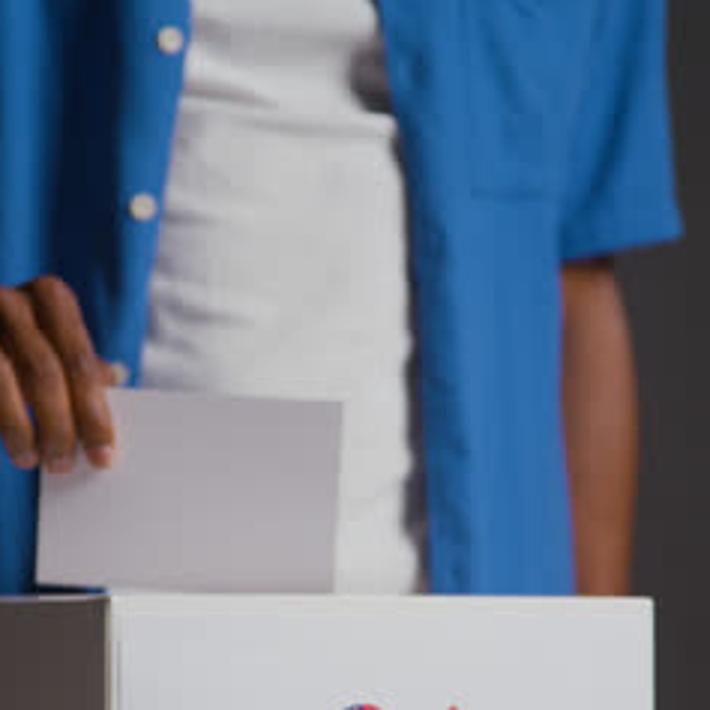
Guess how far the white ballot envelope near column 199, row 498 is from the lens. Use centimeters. 133.4 cm.
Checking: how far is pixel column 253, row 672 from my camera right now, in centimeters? 127.5 cm.
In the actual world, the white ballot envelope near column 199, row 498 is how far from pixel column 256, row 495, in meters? 0.023 m.
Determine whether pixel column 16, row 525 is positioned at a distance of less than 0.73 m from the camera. No.
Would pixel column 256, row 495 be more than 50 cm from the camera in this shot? Yes.
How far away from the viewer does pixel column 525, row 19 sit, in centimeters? 186.6 cm.
